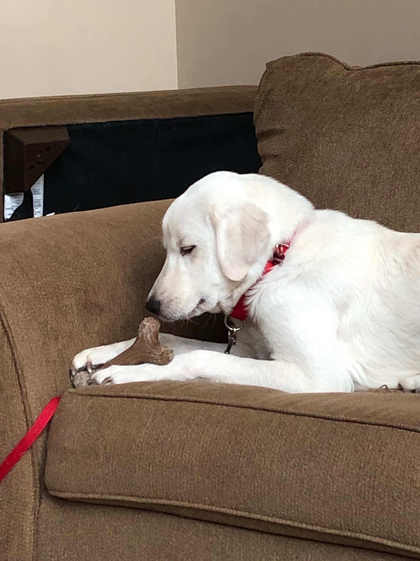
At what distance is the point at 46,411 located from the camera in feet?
4.66

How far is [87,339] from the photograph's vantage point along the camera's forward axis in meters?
1.57

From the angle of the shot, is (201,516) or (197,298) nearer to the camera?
(201,516)

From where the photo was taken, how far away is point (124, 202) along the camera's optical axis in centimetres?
273

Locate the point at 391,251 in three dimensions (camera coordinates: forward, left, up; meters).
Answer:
(1.67, -0.45, 0.07)

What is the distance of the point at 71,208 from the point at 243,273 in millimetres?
1149

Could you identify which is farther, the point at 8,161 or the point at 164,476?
the point at 8,161

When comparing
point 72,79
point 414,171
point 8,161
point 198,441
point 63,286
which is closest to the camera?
point 198,441

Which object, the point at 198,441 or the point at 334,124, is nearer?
the point at 198,441

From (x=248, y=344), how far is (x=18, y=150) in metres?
1.08

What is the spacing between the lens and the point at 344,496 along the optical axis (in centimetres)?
112

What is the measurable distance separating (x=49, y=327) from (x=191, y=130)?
4.84 feet

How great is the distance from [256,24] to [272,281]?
80.5 inches

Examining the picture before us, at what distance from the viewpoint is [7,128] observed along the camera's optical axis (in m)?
2.29

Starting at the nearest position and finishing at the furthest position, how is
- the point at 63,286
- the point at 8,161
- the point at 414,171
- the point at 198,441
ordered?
the point at 198,441 < the point at 63,286 < the point at 414,171 < the point at 8,161

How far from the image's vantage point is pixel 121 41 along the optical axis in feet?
11.9

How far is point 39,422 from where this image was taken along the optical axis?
1410mm

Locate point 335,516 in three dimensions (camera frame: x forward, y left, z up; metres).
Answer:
(1.12, -0.21, -0.39)

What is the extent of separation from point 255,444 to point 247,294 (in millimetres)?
525

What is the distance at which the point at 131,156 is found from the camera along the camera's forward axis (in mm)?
2658

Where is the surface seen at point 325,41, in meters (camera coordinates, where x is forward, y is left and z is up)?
(2.95, -0.50, 1.03)

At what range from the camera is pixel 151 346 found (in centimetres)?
154

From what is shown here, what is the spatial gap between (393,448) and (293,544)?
252 millimetres
